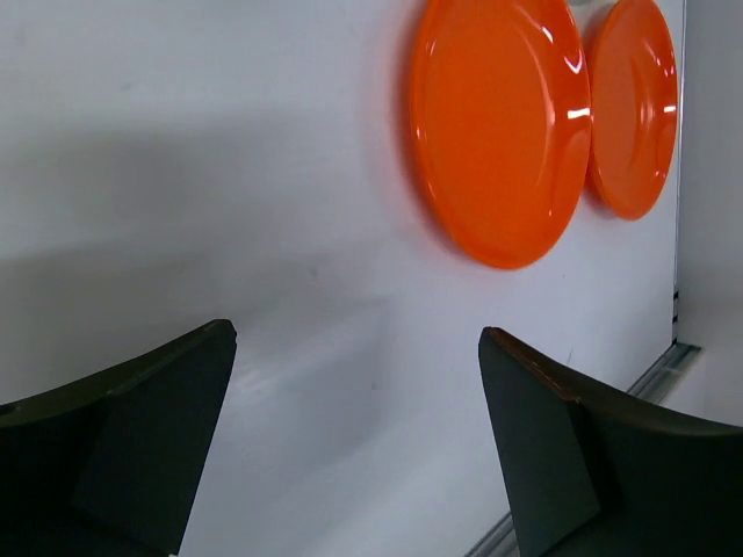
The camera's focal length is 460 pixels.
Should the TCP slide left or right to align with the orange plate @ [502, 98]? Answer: Right, I think.
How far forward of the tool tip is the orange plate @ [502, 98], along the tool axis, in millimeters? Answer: 145 millimetres more.
